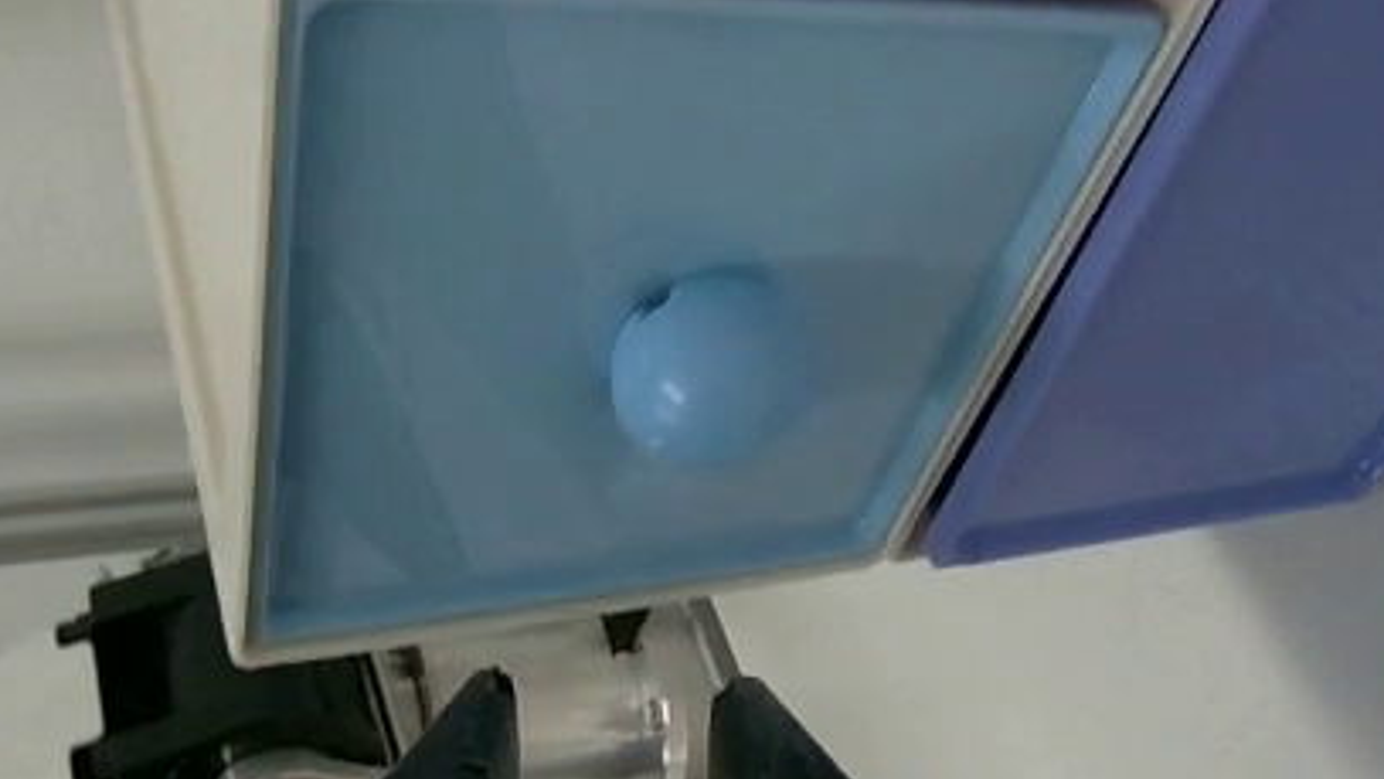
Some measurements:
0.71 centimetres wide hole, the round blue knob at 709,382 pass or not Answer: No.
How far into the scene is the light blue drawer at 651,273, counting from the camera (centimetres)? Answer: 12 centimetres or so.
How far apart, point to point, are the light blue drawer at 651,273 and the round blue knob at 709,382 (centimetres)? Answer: Approximately 1 centimetre.
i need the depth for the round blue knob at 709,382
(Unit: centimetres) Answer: Maybe 12 centimetres.
